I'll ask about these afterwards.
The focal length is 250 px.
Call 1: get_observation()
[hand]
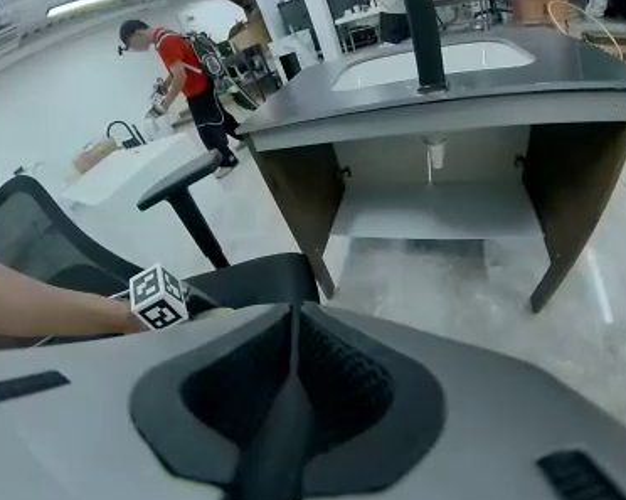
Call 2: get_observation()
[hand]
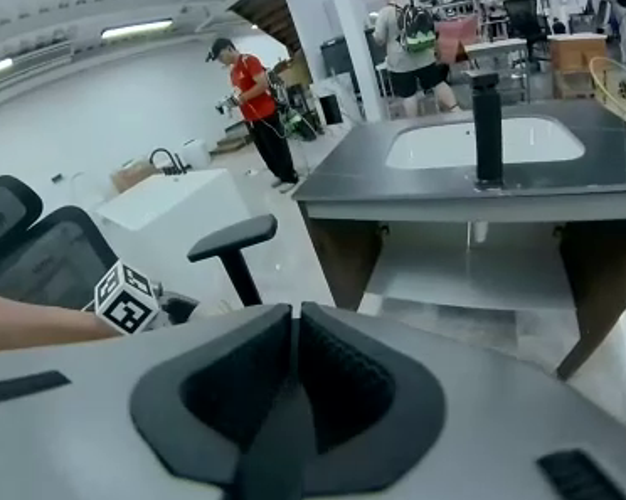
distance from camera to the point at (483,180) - 373 mm.
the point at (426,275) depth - 953 mm.
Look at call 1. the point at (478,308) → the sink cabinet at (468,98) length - 771 mm.
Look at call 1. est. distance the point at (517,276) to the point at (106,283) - 1335 mm.
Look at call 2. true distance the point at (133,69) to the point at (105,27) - 1379 mm.
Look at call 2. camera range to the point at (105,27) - 1999 mm.
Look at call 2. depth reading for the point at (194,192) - 1533 mm.
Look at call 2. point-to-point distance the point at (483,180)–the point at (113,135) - 5250 mm.
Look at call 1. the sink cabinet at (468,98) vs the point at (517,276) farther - The point at (517,276).
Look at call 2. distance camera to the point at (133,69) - 3283 mm.
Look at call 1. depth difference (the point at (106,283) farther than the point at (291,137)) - 136 mm.
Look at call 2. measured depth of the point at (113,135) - 3484 mm.
